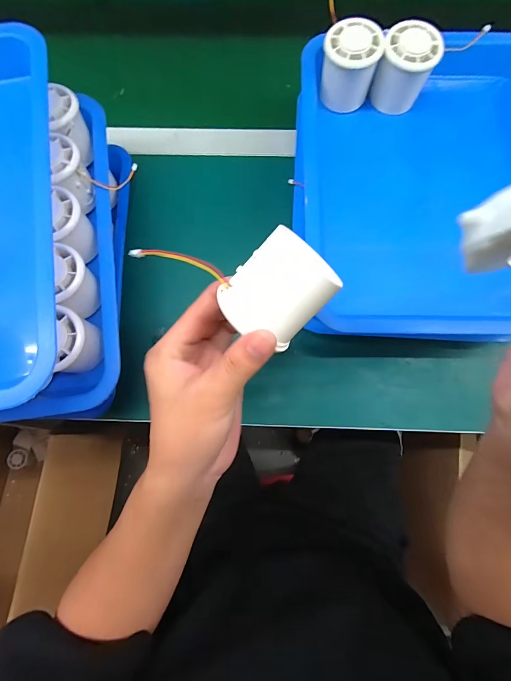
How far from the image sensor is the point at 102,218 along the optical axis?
325 millimetres

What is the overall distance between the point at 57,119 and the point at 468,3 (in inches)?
39.93

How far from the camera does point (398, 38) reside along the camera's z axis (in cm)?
31.5

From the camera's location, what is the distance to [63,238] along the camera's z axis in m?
0.289

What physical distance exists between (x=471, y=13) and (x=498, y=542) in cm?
112.2

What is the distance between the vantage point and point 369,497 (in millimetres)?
496

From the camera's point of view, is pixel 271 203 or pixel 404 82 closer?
pixel 404 82

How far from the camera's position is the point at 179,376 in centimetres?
21.0

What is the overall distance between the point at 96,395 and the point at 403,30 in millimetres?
457

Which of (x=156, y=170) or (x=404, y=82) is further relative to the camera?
(x=156, y=170)

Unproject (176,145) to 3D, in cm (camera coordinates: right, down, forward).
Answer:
(-10.4, -25.7, 42.6)

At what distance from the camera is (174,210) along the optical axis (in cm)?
43.8

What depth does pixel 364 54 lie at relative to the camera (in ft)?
1.018

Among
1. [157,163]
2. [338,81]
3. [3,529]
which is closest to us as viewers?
[338,81]

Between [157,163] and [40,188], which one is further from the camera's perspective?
[157,163]

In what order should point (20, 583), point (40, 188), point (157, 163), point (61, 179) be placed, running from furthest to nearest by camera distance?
point (20, 583), point (157, 163), point (61, 179), point (40, 188)

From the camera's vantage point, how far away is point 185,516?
232mm

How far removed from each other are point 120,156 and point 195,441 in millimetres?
383

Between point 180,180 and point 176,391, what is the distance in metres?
0.333

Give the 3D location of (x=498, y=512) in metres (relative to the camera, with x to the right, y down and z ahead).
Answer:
(0.154, 0.110, 0.205)

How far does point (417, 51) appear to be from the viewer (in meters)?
0.312

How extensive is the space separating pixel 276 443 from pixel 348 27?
99.4cm

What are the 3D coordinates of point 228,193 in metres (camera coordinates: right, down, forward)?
(-0.037, -0.201, 0.441)
